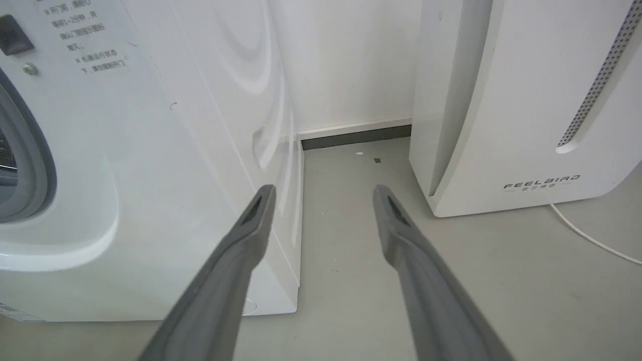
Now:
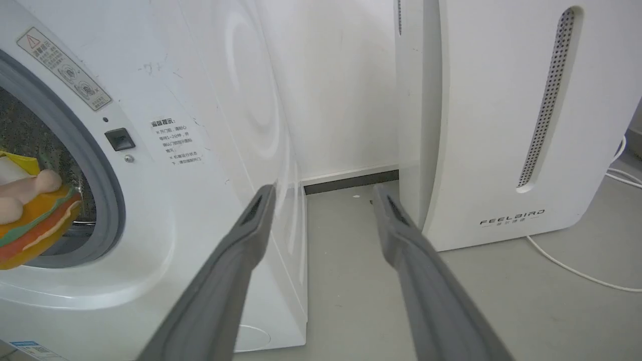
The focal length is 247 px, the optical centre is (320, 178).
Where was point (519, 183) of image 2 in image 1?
[560, 142]
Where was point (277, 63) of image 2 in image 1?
out of view
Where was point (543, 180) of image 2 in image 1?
[590, 139]
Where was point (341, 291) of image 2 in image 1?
[338, 256]
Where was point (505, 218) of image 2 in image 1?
[534, 183]
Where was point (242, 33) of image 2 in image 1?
out of view
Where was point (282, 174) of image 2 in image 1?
[274, 121]
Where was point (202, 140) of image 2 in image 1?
[122, 29]
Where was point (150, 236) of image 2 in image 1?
[91, 188]
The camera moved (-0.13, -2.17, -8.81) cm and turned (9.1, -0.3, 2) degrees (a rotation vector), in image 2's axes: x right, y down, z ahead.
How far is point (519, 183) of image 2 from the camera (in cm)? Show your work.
Match in image 1: (560, 142)
Lens distortion: too large to triangulate
Depth ~ 47.5 cm
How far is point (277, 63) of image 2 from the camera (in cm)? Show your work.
Match in image 1: out of view, so can't triangulate
Depth ~ 67.3 cm
